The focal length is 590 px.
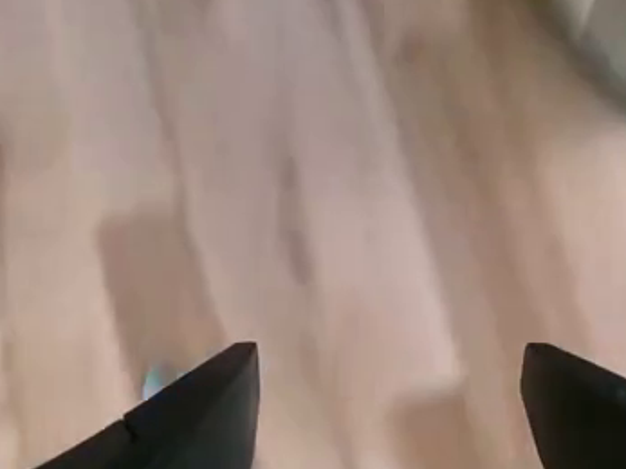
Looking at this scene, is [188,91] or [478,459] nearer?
[478,459]

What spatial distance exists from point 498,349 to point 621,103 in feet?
0.370

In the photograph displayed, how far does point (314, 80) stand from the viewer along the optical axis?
0.250 metres

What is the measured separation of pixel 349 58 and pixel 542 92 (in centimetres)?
8.2

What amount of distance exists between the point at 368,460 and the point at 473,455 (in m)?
0.041

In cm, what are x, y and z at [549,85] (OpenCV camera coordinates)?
(9.8, -6.2, 23.9)

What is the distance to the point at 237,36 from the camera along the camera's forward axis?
0.844ft

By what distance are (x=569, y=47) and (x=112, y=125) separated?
0.641 ft

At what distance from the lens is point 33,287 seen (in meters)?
0.250

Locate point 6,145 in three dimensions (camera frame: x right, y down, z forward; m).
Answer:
(-0.132, -0.038, 0.261)

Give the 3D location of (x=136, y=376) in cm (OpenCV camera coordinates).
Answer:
(-7.1, 5.8, 23.9)

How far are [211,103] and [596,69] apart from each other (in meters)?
0.161

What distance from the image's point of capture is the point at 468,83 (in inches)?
9.56

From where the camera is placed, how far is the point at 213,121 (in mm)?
252

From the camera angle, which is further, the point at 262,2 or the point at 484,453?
the point at 262,2

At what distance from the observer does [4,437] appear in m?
0.242

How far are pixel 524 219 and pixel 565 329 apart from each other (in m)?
0.047

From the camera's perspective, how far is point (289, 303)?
23.7 centimetres

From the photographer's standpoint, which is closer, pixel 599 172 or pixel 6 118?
pixel 599 172

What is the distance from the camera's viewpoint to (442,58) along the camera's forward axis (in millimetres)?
246

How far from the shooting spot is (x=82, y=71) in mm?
263
